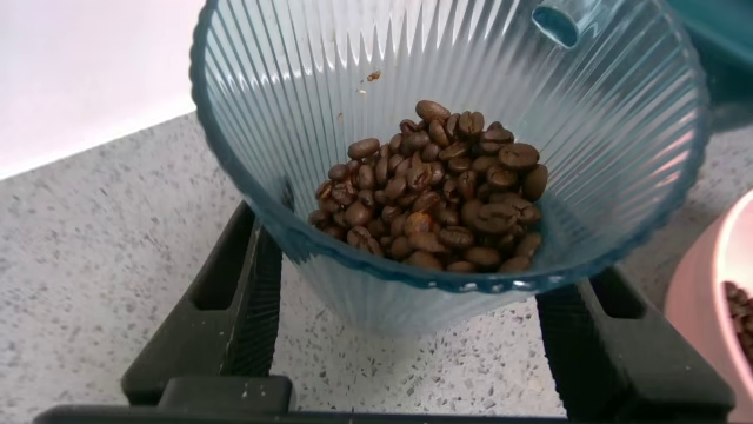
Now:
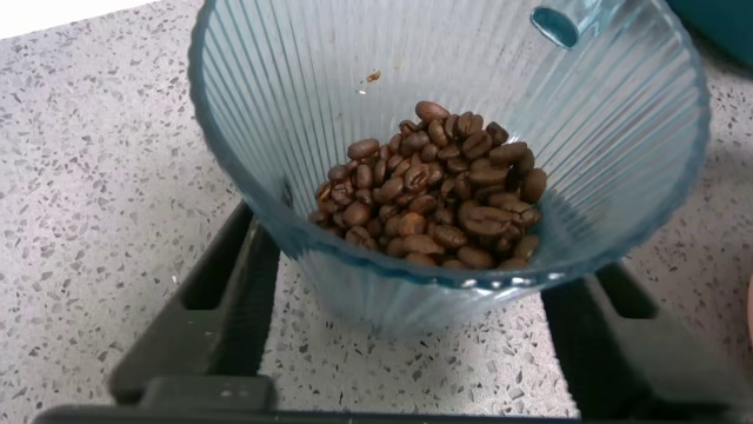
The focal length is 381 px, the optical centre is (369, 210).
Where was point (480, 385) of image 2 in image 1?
[460, 399]
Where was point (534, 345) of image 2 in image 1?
[502, 365]
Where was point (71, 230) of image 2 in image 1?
[147, 291]
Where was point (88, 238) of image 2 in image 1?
[160, 296]
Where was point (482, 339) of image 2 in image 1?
[461, 362]
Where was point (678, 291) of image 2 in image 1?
hidden
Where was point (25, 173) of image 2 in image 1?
[112, 249]
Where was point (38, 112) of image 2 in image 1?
[119, 202]
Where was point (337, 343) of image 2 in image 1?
[347, 369]
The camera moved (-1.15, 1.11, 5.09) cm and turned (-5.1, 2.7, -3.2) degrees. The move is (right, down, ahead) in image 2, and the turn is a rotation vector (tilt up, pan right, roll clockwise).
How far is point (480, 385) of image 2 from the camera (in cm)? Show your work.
Same point in image 1: (460, 399)
Lens distortion: small
With the camera's turn undone = (460, 399) rotated by (5.1, -2.7, 3.2) degrees = (429, 361)
Disparity in x = 429 - 480 = -51 px
Pixels from centre = 429 - 369 = 60 px
Depth = (focal length * move right - pixels from centre * move ahead) / disparity = (381 * (-1.15) - 60 * 5.09) / (-51) = (-438.15 - 305.4) / (-51) = -743.55 / (-51) = 14.6 cm
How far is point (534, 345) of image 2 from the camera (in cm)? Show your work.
Same point in image 1: (502, 365)
Lens distortion: small
With the camera's turn undone = (502, 365) rotated by (5.1, -2.7, 3.2) degrees = (471, 331)
Disparity in x = 471 - 534 = -63 px
Pixels from centre = 471 - 369 = 102 px
Depth = (focal length * move right - pixels from centre * move ahead) / disparity = (381 * (-1.15) - 102 * 5.09) / (-63) = (-438.15 - 519.18) / (-63) = -957.33 / (-63) = 15.2 cm
